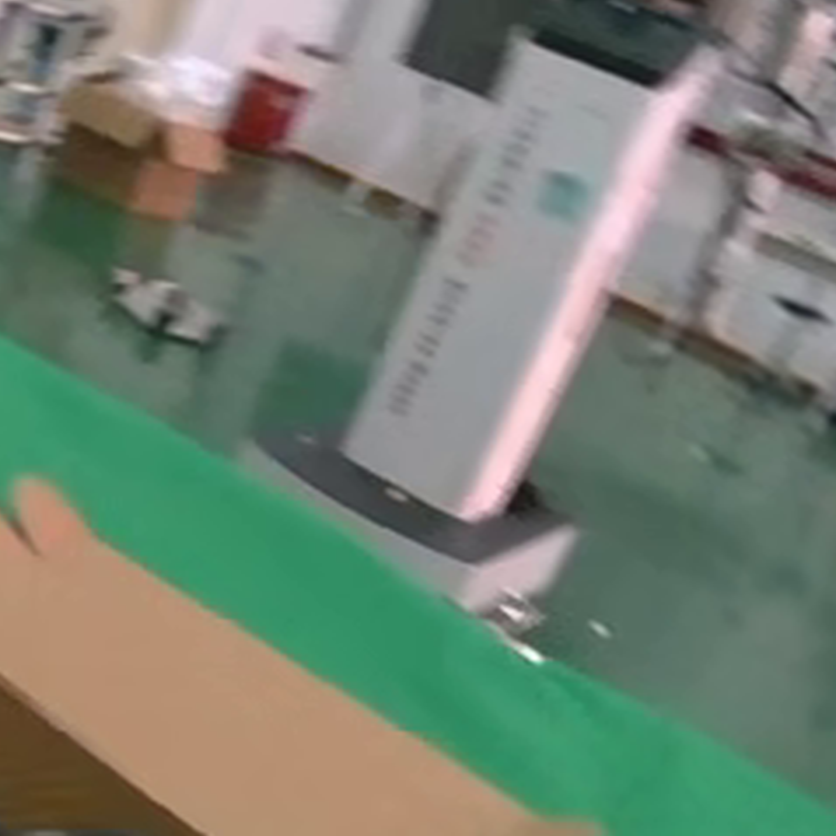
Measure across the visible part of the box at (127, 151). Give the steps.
Real size: about 61.8 cm
Edges: (68, 125), (202, 185)
Size in the image = sqrt((202 - 68)^2 + (185 - 125)^2) = 147 px
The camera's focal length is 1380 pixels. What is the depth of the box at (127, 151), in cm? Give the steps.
Depth = focal length * real size / size in the image = 1380 * 61.8 / 147 = 580.2 cm
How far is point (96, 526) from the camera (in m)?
0.674
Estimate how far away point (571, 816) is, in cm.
57.4
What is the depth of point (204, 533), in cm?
71.0
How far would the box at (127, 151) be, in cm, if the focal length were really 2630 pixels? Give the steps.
Depth = focal length * real size / size in the image = 2630 * 61.8 / 147 = 1105.7 cm
